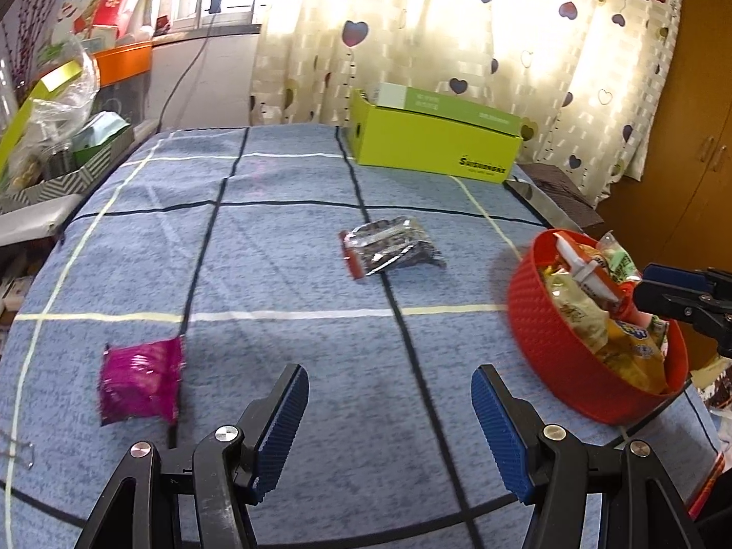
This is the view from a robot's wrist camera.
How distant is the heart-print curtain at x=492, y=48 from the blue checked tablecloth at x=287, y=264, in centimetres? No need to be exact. 74 centimetres
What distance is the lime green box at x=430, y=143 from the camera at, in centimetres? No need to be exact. 44 centimetres
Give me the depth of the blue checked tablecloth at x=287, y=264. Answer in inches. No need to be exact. 10 inches
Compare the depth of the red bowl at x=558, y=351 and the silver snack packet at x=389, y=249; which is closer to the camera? the red bowl
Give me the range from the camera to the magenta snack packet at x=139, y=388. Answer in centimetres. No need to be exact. 13 centimetres
